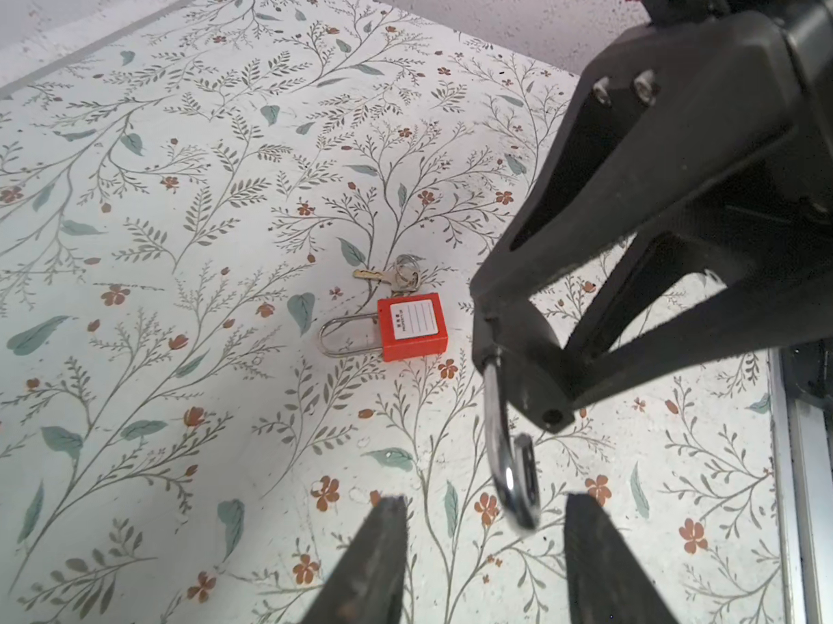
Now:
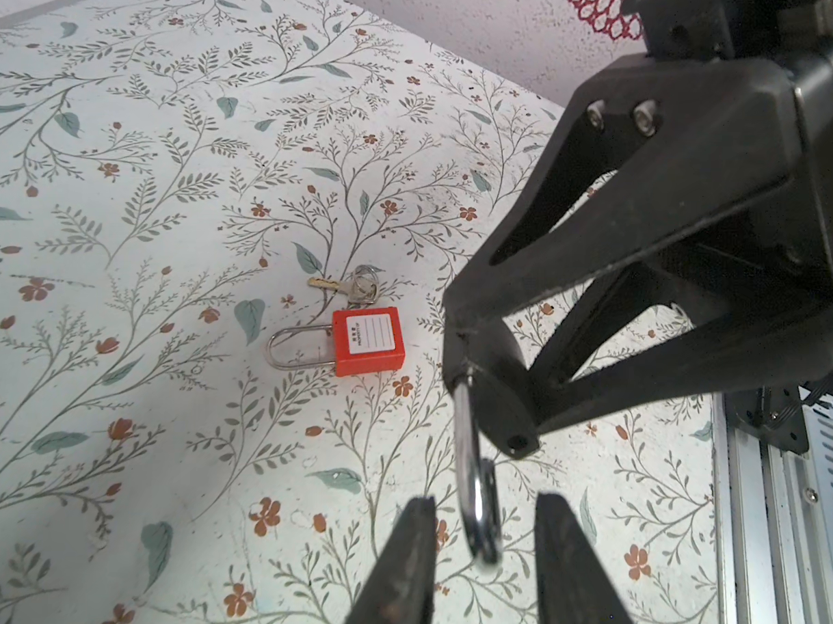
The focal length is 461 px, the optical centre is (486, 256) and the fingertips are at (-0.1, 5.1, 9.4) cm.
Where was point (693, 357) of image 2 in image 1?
[722, 319]
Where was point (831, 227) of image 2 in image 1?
out of view
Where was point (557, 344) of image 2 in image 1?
[590, 321]
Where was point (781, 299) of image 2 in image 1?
[809, 251]
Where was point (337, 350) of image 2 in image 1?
[383, 337]
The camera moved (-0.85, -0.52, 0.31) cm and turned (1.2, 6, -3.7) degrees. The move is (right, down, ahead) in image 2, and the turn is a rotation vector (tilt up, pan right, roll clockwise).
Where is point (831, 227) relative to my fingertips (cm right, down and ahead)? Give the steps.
Match in image 1: out of view, so can't triangulate
Estimated depth ≈ 9.6 cm
Right of the camera = (x − centre x) × depth / focal length = (831 − 486) × 9.6 / 461 = 7.2 cm
Down from the camera = (y − centre y) × depth / focal length = (227 − 256) × 9.6 / 461 = -0.6 cm
Offset = (right, down, depth) − fingertips = (7.2, -0.6, 9.6) − (-0.1, 5.1, 9.4) = (7.3, -5.7, 0.2) cm
Would closing now pinch that exact spot? no
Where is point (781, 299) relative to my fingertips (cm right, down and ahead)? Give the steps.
Match in image 1: (809, 251)
Lens distortion: small
With the camera's turn undone = (809, 251) rotated by (-1.2, -6, 3.7) degrees = (741, 279)
Disparity in x = 741 − 781 = -40 px
Pixels from centre = 741 − 486 = 255 px
Depth = (focal length × move right − pixels from centre × move ahead) / disparity = (461 × (-0.85) − 255 × 0.31) / (-40) = (-391.85 − 79.05) / (-40) = -470.9 / (-40) = 11.8 cm
Right of the camera = (x − centre x) × depth / focal length = (781 − 486) × 11.8 / 461 = 7.6 cm
Down from the camera = (y − centre y) × depth / focal length = (299 − 256) × 11.8 / 461 = 1.1 cm
Offset = (right, down, depth) − fingertips = (7.6, 1.1, 11.8) − (-0.1, 5.1, 9.4) = (7.7, -4.0, 2.4) cm
Would closing now pinch that exact spot? no
